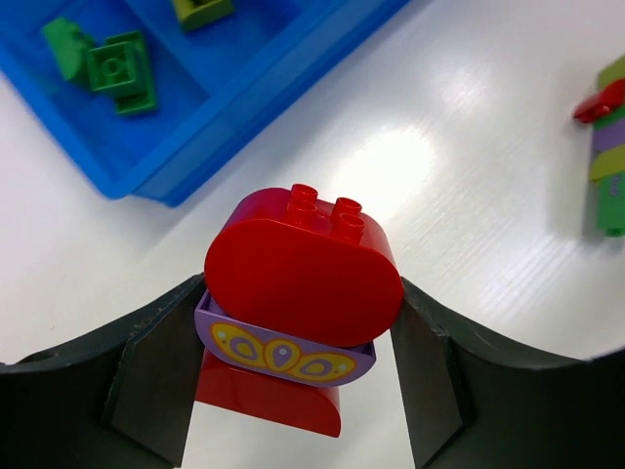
Query: Determine whether the point at 455,49 is located at a distance greater than 17 cm from the camera.
Result: yes
Query: Determine whether the point at 608,208 is located at a distance greater than 50 cm from the camera.
Result: no
Query: Determine whether the point at 335,187 is located at a distance greater than 15 cm from the camera.
Result: yes
Query: Determine whether the point at 382,61 is located at a distance greater than 17 cm from the camera.
Result: yes
Query: Determine whether the point at 331,66 is located at a distance greater than 20 cm from the camera.
Result: yes
